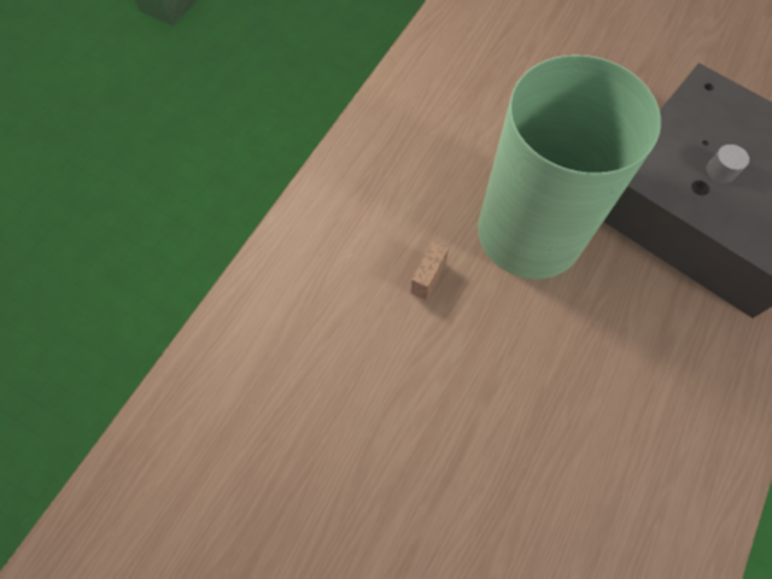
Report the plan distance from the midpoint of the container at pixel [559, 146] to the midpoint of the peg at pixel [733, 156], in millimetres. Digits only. 194
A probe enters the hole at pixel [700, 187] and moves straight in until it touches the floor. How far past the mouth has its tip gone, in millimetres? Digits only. 11
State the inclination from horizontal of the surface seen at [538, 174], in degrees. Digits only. 90
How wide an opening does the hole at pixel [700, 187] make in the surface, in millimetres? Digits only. 20
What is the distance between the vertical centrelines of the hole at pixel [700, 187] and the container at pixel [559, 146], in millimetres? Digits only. 165
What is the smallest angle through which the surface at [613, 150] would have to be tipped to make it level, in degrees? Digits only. 90
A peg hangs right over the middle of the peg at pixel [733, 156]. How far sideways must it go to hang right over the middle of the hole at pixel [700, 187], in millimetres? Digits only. 35
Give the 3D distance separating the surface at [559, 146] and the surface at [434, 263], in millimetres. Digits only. 188
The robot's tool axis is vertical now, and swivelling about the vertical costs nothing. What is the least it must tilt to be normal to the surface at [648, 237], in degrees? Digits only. 90
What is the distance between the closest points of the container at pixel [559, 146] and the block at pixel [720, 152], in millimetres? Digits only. 12
